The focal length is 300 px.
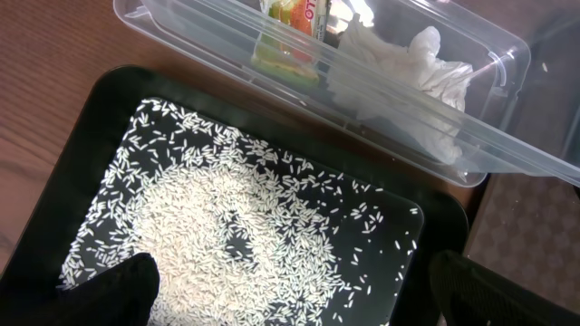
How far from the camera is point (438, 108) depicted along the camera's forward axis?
14.1cm

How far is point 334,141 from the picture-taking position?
0.781 ft

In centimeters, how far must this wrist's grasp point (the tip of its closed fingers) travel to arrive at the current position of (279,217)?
13.5

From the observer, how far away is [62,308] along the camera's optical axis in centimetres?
6.0

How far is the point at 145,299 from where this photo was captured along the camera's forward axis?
0.088 m

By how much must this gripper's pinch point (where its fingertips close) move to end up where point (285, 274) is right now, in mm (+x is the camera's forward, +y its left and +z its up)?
(131, 4, -52)

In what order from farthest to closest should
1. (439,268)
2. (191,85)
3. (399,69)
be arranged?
(191,85) → (399,69) → (439,268)

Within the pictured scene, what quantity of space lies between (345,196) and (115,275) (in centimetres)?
18.2

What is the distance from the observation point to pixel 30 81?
0.226 meters

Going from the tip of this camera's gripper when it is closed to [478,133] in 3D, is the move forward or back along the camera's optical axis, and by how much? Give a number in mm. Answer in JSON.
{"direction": "forward", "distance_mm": 50}

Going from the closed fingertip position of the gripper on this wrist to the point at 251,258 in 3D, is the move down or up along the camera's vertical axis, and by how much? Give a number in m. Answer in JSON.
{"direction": "down", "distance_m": 0.039}

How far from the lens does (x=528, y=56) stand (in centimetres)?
24.7

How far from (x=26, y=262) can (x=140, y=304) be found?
16.6 cm

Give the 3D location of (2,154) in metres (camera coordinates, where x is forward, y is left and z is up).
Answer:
(0.221, 0.219, 0.007)

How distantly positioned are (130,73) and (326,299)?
0.217 metres

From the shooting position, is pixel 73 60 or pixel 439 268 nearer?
pixel 439 268

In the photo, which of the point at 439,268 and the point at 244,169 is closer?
the point at 439,268

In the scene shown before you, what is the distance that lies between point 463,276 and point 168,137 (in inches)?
8.34

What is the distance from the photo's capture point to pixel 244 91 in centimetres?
23.7

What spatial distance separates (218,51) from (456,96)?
0.597ft

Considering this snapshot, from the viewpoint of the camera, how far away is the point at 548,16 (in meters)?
0.260

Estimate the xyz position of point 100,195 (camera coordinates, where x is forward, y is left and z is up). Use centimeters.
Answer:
(22.1, 14.5, -2.4)

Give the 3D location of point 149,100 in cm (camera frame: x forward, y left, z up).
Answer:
(22.8, 11.0, 5.0)

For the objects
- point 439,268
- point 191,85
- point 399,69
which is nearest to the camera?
point 439,268

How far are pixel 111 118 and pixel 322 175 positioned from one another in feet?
0.531

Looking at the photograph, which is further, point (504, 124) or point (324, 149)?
point (504, 124)

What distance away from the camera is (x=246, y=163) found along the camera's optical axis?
230 mm
